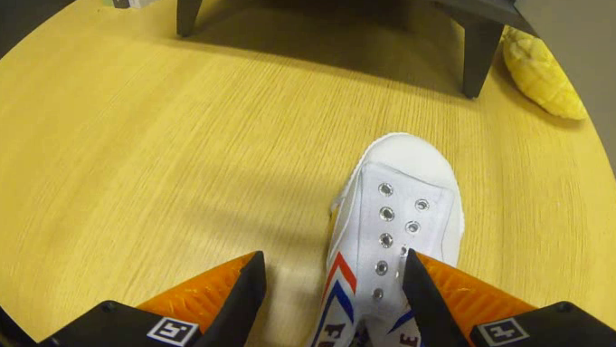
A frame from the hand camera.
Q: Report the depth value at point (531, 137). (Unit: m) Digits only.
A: 0.240
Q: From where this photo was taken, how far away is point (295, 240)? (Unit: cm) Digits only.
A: 18.2
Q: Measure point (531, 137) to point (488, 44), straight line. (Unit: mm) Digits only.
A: 119
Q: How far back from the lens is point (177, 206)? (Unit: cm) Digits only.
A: 18.9
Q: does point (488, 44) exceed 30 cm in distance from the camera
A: no
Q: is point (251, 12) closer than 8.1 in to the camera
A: no
